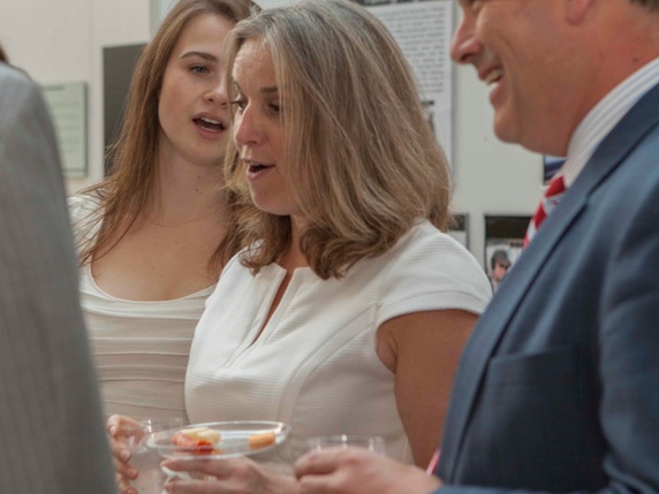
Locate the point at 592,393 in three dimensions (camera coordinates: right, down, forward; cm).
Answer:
(27, 15, 128)

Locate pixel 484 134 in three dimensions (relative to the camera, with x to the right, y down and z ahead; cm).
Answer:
(45, -33, 365)

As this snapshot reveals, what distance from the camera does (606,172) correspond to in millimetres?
1359

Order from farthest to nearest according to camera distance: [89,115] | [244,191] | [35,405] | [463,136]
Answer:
[89,115] → [463,136] → [244,191] → [35,405]

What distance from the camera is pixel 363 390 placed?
2088 mm

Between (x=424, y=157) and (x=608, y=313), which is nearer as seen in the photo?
(x=608, y=313)

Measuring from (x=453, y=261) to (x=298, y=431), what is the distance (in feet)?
1.27

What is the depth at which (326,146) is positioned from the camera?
7.40 ft

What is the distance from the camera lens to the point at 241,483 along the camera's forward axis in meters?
1.79

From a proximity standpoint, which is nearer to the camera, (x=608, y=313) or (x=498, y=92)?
(x=608, y=313)

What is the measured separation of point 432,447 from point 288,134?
0.63 metres

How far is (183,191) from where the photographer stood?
2.89m

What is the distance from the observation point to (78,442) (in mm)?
1082

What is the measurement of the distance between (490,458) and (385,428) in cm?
76

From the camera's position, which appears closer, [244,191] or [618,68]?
[618,68]

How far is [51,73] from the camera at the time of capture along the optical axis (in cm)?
452

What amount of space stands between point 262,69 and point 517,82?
3.14 ft

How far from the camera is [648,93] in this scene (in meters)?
1.38

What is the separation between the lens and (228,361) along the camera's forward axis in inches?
88.6

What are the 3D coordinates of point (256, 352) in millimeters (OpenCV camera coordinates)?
(-130, 188, 2205)

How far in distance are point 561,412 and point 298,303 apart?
1.00m

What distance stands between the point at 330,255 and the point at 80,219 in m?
0.96

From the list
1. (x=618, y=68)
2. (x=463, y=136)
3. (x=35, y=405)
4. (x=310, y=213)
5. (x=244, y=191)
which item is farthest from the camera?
(x=463, y=136)
